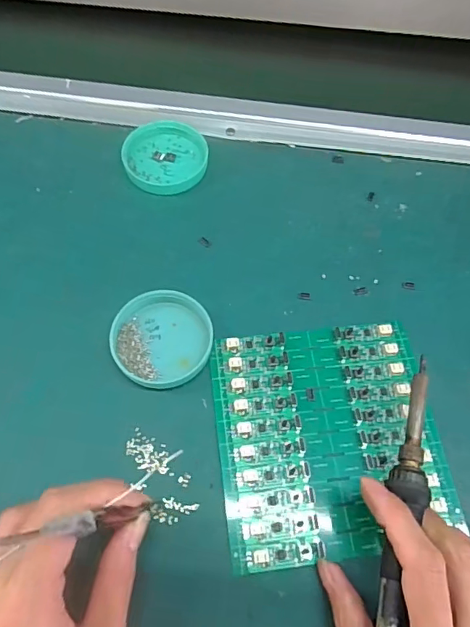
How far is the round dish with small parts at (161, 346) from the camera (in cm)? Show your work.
Edge pixels: (109, 338), (213, 338)
Physical size ~ 6.9 cm
Apparent size = 213 - 109 = 104 px
Focal length ~ 480 px
Depth = focal length * physical size / apparent size = 480 * 6.9 / 104 = 31.8 cm
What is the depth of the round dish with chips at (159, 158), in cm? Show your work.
Edge pixels: (121, 158), (208, 158)
Physical size ~ 7.0 cm
Apparent size = 208 - 121 = 87 px
Depth = focal length * physical size / apparent size = 480 * 7.0 / 87 = 38.6 cm
